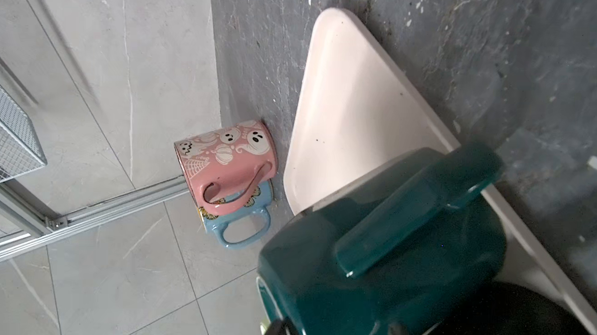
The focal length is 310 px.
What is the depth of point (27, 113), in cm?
50.4
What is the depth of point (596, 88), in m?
0.110
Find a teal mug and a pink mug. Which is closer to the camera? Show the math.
Teal mug: pixel (391, 251), depth ≈ 13.1 cm
Pink mug: pixel (226, 158), depth ≈ 39.7 cm
Depths: 13.1 < 39.7
Closer to the camera: teal mug
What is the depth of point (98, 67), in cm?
50.7
